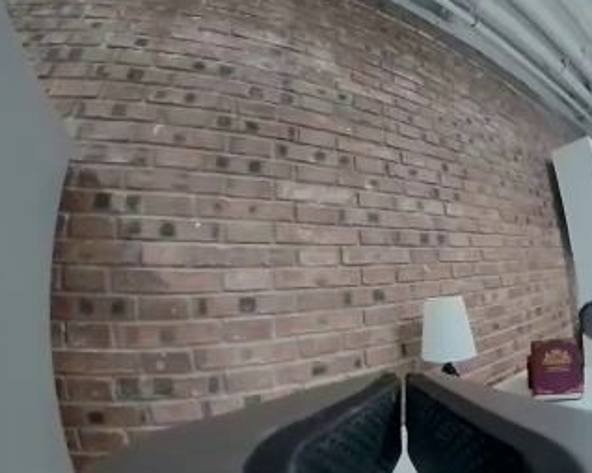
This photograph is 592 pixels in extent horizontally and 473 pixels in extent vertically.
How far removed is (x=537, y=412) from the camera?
0.051 metres

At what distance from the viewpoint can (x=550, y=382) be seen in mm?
560

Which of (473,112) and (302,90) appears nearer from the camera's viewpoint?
(302,90)

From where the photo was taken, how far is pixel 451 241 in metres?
0.901

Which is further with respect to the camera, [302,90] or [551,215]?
[551,215]

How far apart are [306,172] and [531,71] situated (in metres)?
1.744

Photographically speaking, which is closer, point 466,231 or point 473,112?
point 466,231

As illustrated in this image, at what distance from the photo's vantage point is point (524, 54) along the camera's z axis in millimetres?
1179

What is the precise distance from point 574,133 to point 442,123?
75.17 inches

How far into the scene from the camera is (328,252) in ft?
2.556

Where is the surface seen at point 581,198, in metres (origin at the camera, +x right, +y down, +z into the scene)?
(1.520, -0.212, 0.984)

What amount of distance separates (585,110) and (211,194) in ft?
9.404

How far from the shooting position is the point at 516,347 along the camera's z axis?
34.90 inches

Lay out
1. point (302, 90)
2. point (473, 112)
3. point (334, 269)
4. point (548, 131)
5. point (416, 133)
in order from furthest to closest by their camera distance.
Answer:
point (548, 131)
point (473, 112)
point (416, 133)
point (302, 90)
point (334, 269)

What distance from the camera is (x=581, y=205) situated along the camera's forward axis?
3.232ft

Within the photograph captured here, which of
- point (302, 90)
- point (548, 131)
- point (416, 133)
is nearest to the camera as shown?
point (302, 90)

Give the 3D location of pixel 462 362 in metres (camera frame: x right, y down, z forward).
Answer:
(0.552, 0.459, 0.811)

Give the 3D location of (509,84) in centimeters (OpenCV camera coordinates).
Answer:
(129.4, -101.7, 129.7)

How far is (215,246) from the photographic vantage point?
71.2 centimetres

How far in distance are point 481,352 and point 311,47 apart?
4.250ft

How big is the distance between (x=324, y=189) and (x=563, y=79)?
195.8 centimetres

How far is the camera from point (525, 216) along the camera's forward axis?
1.069 meters

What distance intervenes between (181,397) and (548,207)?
185.1 centimetres
